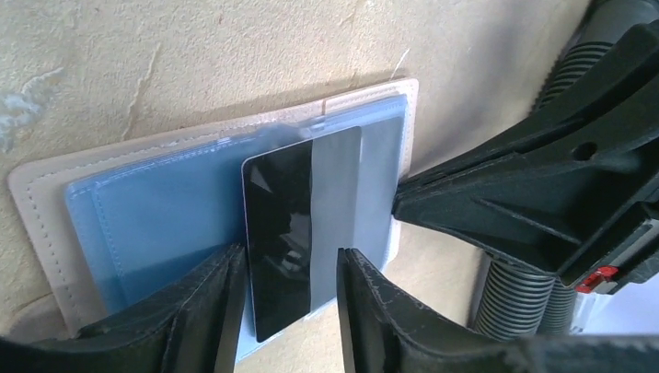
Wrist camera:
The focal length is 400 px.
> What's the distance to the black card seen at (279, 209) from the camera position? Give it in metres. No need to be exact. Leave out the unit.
0.16
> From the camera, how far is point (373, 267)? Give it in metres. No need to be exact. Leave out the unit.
0.11
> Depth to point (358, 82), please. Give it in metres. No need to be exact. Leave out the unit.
0.17
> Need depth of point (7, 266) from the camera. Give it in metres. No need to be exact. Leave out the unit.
0.11
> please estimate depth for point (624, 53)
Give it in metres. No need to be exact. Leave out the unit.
0.16
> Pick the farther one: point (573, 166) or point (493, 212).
point (493, 212)
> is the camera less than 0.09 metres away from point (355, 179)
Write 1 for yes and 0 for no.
0
